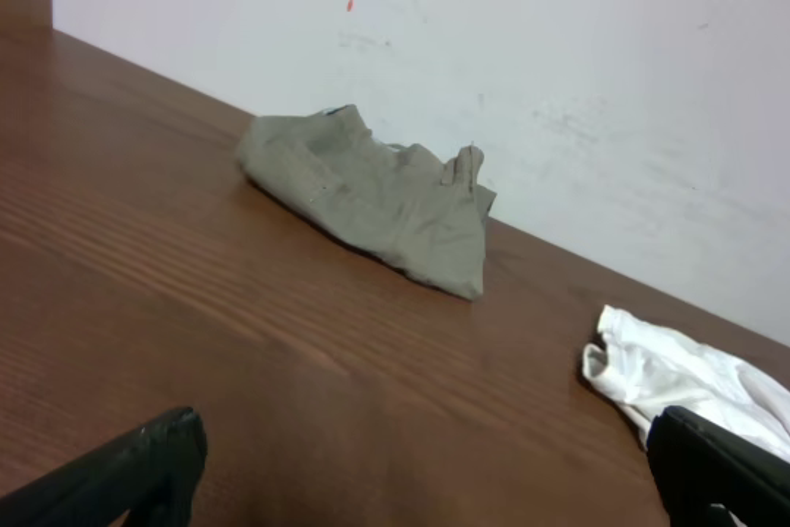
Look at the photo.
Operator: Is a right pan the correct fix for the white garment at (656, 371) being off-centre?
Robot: Yes.
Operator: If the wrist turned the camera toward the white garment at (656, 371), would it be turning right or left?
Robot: Right.
